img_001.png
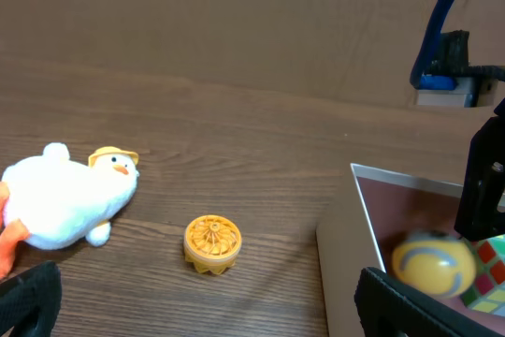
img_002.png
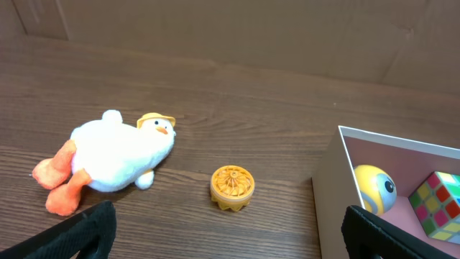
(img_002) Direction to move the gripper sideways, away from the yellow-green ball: left.
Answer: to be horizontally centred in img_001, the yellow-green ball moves left.
